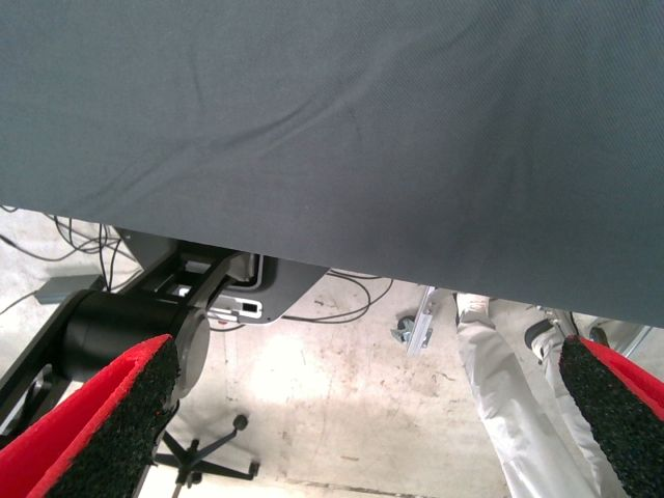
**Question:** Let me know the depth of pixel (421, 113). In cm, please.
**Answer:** 19.0cm

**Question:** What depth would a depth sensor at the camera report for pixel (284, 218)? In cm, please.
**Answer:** 22.9cm

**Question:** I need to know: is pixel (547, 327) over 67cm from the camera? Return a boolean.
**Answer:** true

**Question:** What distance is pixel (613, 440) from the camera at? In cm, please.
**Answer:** 7.9cm

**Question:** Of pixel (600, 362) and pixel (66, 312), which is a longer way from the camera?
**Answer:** pixel (66, 312)

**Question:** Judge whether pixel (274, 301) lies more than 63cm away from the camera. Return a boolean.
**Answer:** true

